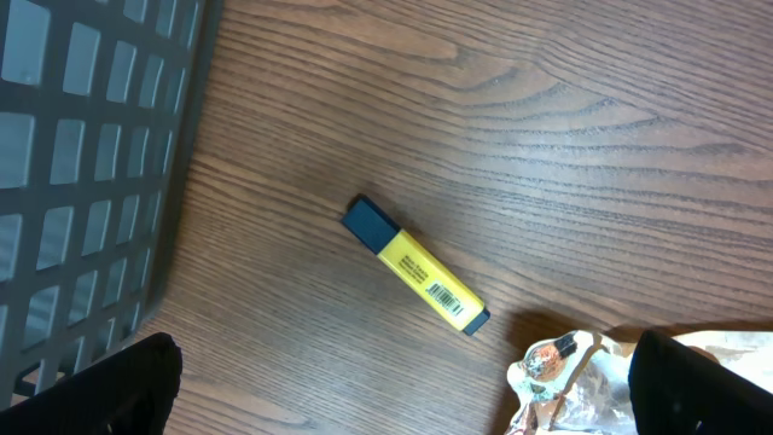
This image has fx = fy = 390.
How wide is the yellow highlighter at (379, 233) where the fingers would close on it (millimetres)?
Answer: 24
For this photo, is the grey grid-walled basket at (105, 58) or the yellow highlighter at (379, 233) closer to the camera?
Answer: grey grid-walled basket
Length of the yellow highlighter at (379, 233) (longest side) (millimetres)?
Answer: 114
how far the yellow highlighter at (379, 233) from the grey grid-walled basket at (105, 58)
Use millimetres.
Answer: 162
